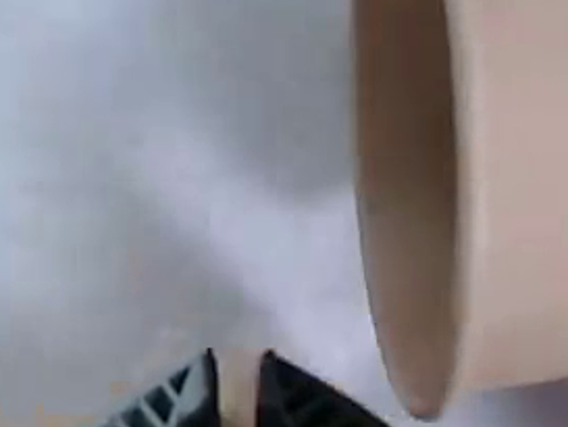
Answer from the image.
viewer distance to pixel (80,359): 166mm
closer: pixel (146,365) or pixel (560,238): pixel (560,238)
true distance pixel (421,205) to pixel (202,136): 35mm
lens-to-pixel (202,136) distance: 147mm
